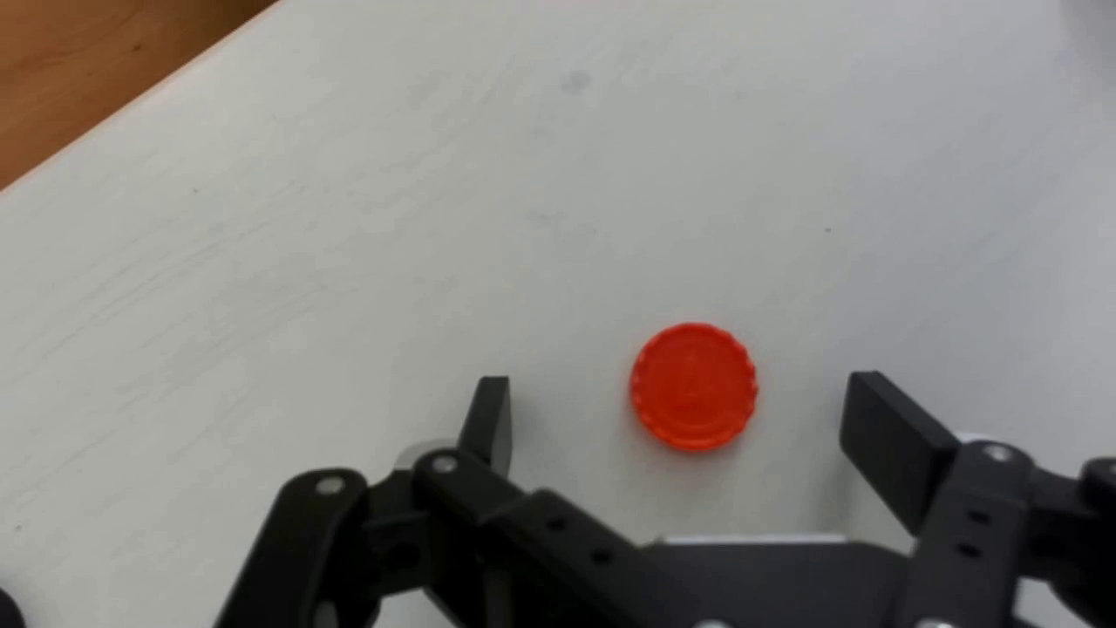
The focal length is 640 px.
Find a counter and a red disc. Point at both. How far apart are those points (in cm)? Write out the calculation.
Counter: pixel (392, 218), depth ~ 16.3 cm
Red disc: pixel (693, 386), depth ~ 16.2 cm
Difference across the image ~ 8.8 cm
Depth difference = 16.3 - 16.2 = 0.1 cm
Total distance = sqrt(difference across the image**2 + depth difference**2) = sqrt(8.8**2 + 0.1**2) = 8.8 cm
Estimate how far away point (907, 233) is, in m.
0.170
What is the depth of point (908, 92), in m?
0.173
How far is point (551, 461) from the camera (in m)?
0.160
